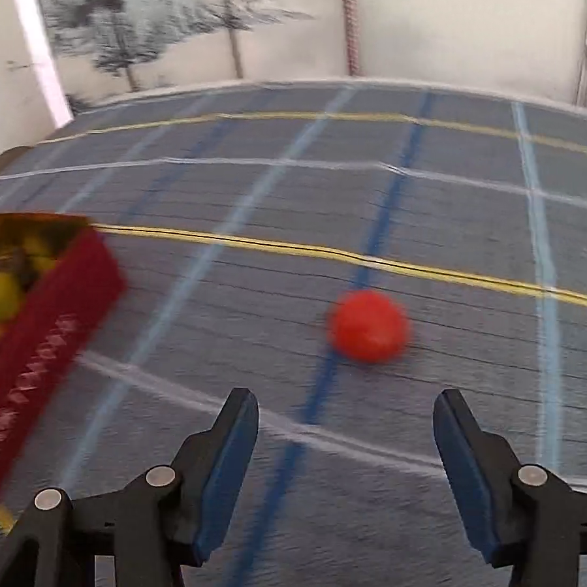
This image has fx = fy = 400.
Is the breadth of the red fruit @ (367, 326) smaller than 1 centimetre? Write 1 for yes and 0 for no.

0

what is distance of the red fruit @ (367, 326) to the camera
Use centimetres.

about 16.9 centimetres

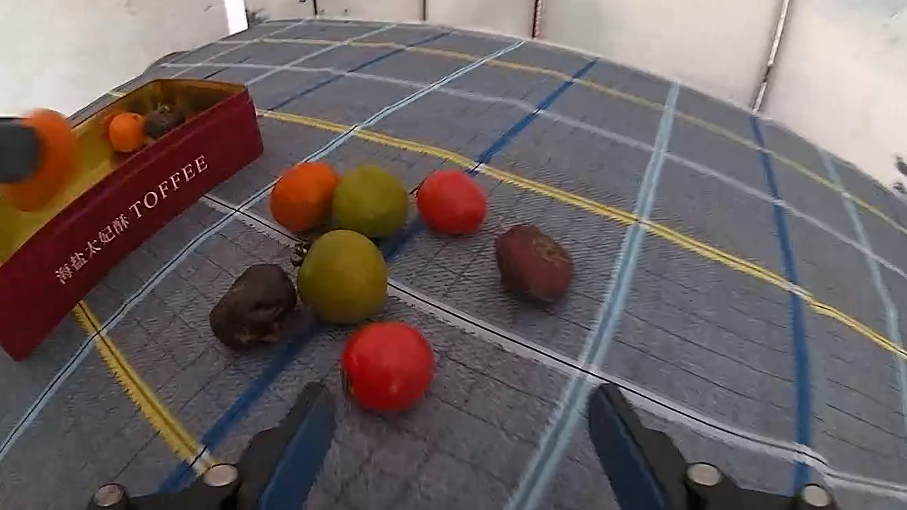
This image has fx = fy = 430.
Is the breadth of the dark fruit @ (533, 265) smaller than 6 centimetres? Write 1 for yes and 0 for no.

1

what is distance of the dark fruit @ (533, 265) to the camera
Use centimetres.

about 16.7 centimetres

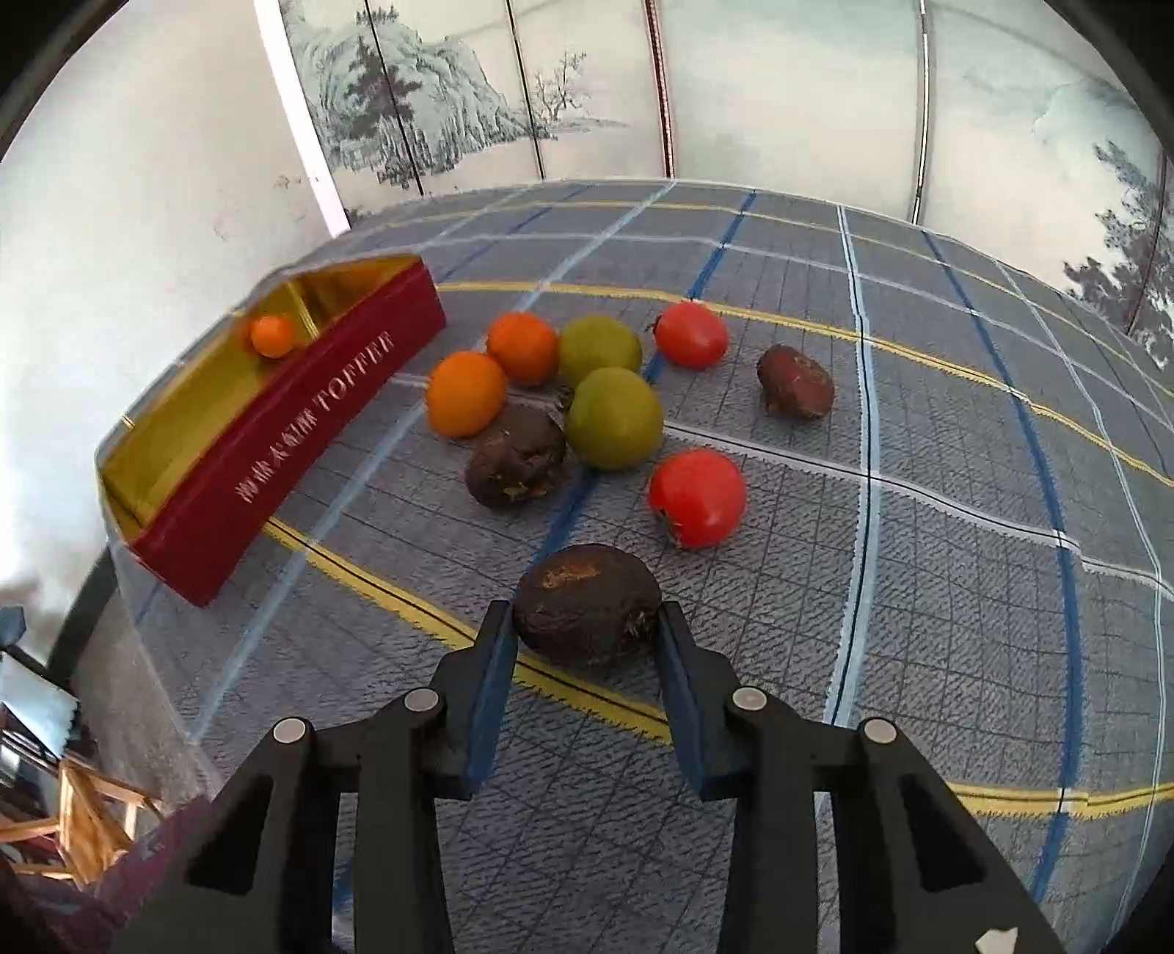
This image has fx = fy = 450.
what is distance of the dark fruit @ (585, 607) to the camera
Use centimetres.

about 10.6 centimetres

